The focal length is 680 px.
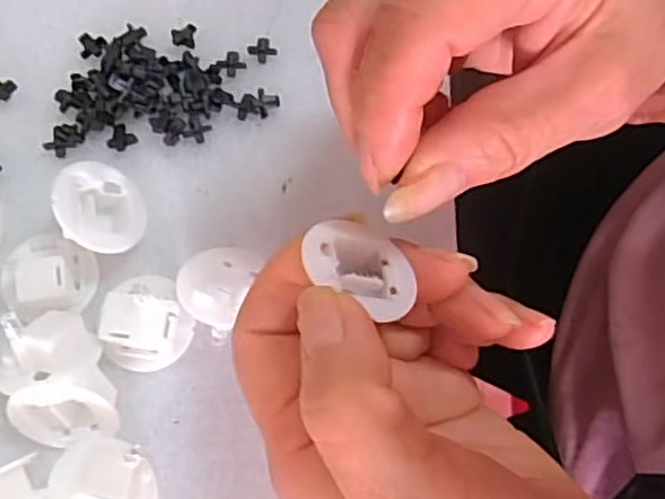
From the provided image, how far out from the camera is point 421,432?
5.93 inches

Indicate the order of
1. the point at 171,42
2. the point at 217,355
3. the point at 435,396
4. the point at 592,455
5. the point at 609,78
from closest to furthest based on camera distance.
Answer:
1. the point at 609,78
2. the point at 435,396
3. the point at 217,355
4. the point at 171,42
5. the point at 592,455

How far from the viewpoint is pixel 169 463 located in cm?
22.3

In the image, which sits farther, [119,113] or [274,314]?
[119,113]

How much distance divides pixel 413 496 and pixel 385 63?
94mm

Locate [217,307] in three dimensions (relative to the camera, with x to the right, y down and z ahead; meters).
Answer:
(-0.037, 0.018, 0.217)

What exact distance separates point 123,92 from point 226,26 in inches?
1.93

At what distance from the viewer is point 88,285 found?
23.8cm

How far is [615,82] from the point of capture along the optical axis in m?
0.167

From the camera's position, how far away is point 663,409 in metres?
0.301

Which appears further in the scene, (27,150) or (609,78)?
(27,150)

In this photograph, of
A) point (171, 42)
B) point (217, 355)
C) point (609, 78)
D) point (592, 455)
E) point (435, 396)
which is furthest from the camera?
point (592, 455)

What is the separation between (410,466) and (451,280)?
0.192 ft

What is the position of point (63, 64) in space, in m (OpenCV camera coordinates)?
(-0.103, -0.071, 0.263)

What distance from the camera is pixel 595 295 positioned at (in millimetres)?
357

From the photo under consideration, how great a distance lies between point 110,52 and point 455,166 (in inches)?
6.22

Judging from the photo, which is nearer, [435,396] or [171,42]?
[435,396]

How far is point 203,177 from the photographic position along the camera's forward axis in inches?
9.96

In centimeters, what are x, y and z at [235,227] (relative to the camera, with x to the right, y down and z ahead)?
(-3.5, -0.8, 24.7)

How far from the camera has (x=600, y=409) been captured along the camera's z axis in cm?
33.2

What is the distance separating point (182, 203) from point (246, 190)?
0.078 feet

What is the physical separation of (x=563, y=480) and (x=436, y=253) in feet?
0.253

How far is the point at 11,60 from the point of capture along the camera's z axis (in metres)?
0.266
